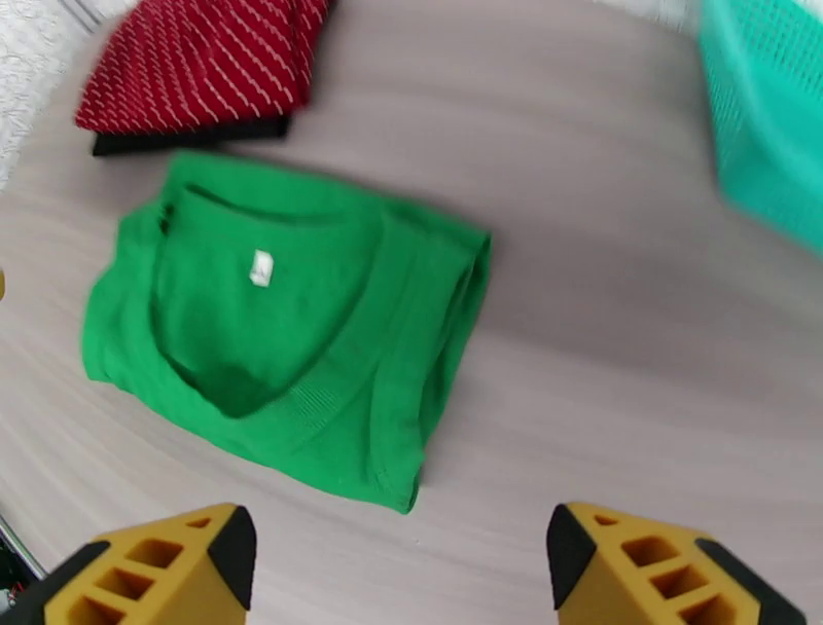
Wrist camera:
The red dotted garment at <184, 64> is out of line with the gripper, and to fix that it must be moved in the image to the right.
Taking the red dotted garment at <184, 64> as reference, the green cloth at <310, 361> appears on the right side in the photo.
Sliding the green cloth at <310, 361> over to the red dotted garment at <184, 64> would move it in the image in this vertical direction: up.
